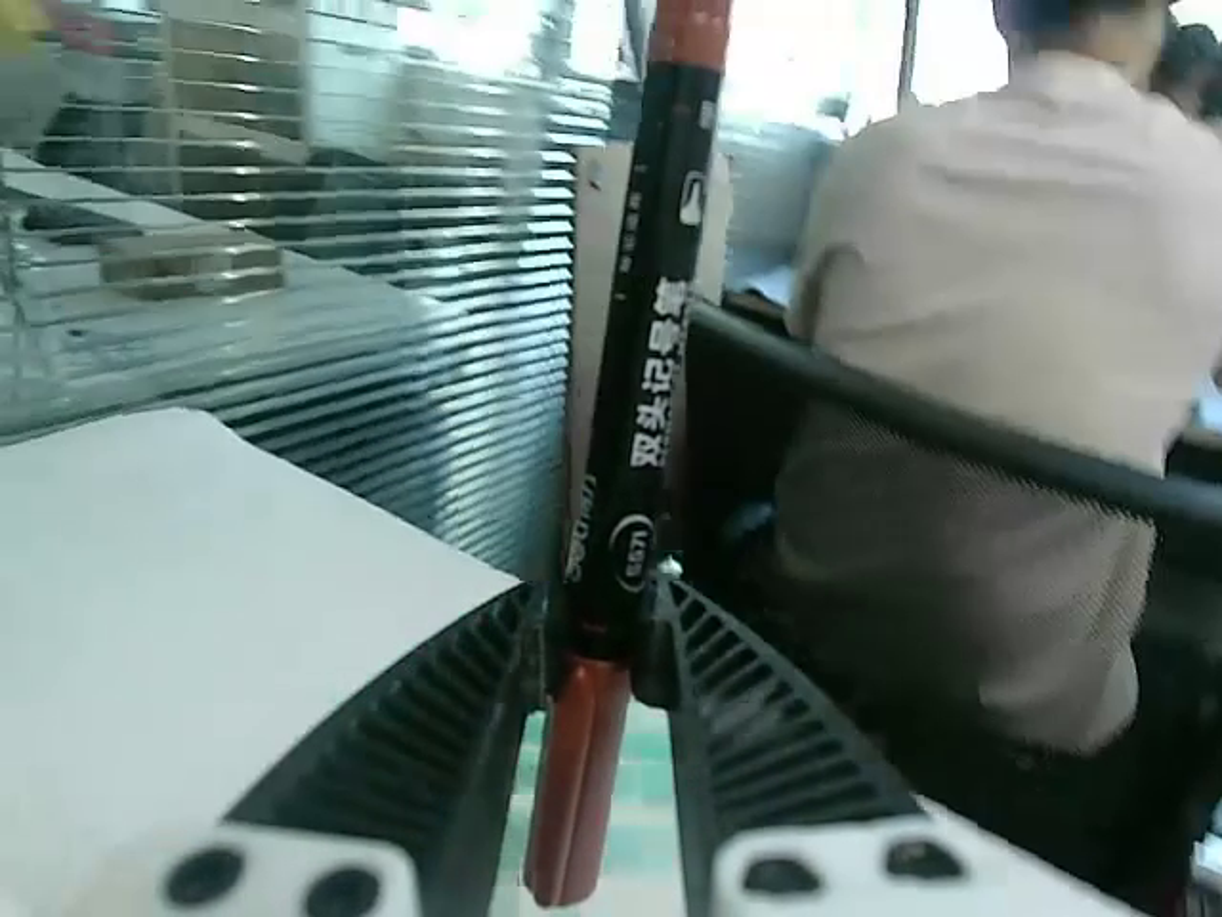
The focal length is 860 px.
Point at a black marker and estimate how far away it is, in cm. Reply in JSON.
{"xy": [640, 344], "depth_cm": 12.3}
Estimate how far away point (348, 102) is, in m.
0.900
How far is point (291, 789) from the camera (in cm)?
8.5
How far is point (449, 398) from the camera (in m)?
1.144
